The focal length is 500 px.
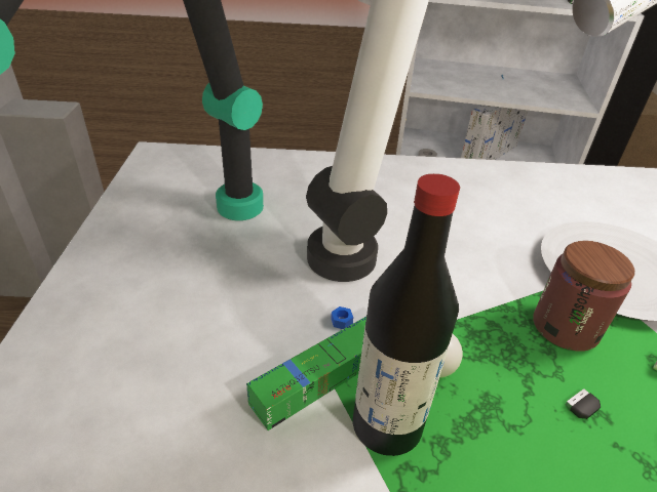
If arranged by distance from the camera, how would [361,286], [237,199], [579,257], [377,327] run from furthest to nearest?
[237,199], [361,286], [579,257], [377,327]

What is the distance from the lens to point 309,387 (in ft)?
1.753

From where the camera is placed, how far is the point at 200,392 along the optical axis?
0.562 meters

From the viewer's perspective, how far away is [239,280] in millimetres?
707

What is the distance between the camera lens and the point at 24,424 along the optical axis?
521 mm

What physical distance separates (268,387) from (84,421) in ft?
0.646

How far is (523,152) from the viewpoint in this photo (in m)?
1.705

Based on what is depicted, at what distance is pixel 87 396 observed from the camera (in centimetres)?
55.1

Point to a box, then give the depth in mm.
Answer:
(307, 376), 537 mm

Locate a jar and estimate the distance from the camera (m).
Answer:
(583, 294), 0.575 m

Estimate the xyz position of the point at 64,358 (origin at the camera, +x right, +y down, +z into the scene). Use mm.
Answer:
(-310, 132, 589)

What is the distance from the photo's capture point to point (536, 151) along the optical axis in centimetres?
171.5

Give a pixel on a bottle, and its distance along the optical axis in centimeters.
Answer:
(409, 327), 39.6 centimeters

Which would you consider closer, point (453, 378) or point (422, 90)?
point (453, 378)

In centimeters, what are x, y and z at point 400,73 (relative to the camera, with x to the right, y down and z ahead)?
(8.2, -19.7, 57.1)

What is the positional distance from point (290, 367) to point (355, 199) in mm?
224

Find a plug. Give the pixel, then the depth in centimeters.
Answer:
(583, 404), 56.1 centimeters

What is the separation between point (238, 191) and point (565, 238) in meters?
0.524

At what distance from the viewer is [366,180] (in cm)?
64.0

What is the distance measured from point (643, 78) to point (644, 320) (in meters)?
1.828

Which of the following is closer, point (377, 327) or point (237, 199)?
point (377, 327)
